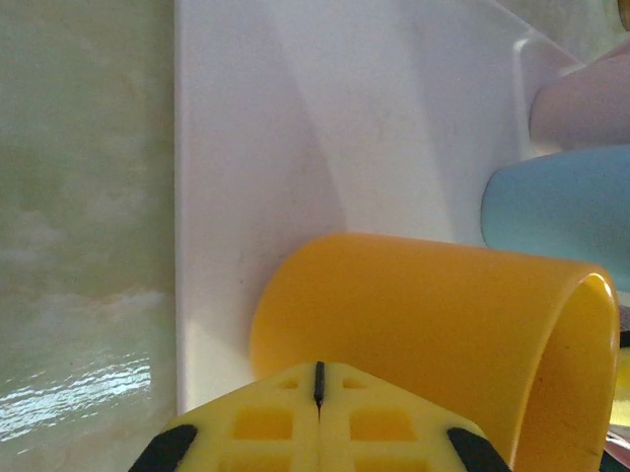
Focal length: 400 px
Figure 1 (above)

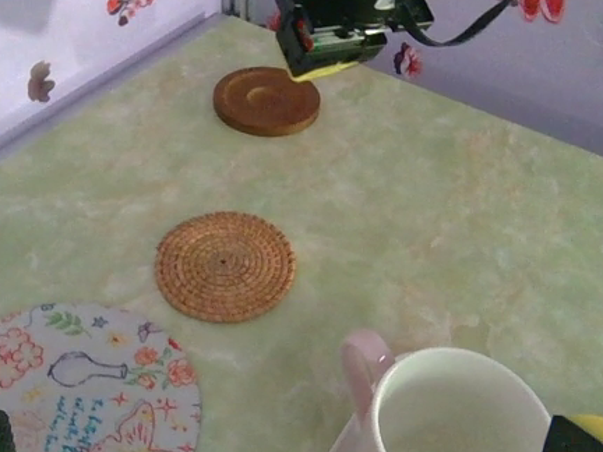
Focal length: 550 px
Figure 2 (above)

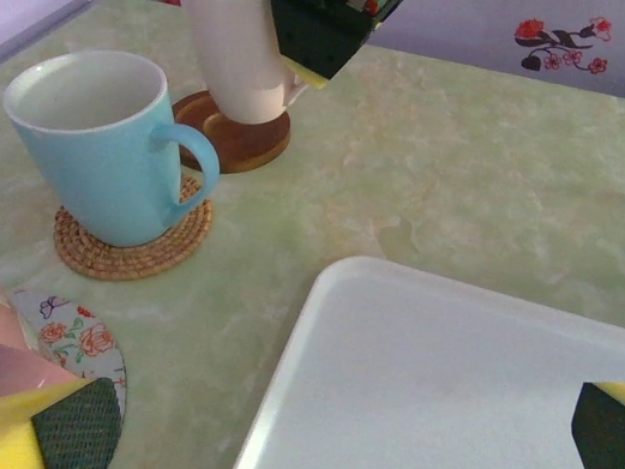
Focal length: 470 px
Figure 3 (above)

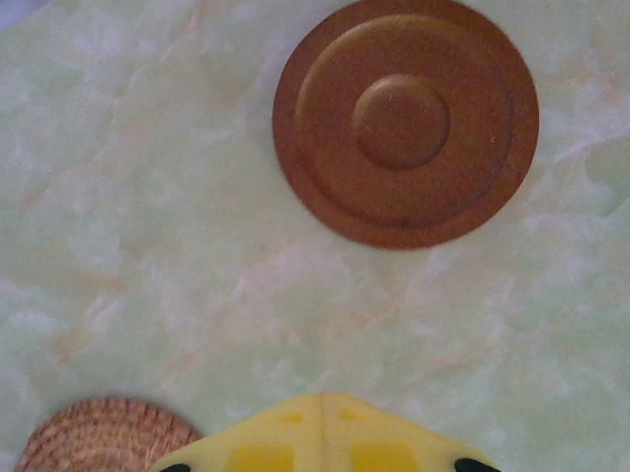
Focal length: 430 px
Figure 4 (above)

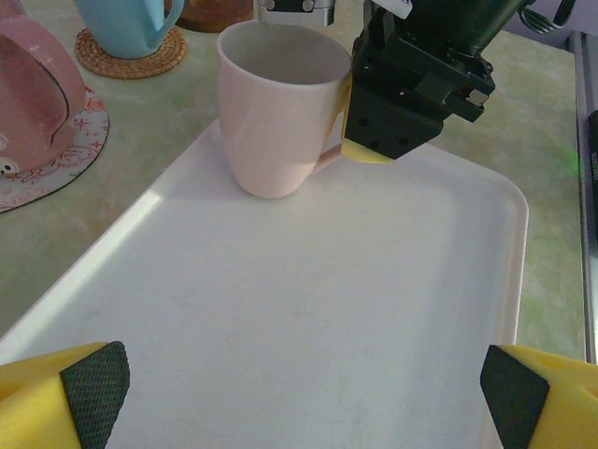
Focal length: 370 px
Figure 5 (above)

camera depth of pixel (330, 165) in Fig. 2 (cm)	51.5
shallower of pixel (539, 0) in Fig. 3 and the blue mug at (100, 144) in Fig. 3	blue mug at (100, 144) in Fig. 3
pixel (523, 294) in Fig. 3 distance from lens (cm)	31.4
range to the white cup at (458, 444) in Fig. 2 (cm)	29.9
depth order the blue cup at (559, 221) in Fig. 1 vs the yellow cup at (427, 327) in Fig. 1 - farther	blue cup
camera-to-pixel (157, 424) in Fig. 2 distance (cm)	33.1
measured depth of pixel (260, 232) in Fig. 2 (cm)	44.4
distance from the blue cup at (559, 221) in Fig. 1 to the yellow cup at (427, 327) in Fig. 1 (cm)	15.7
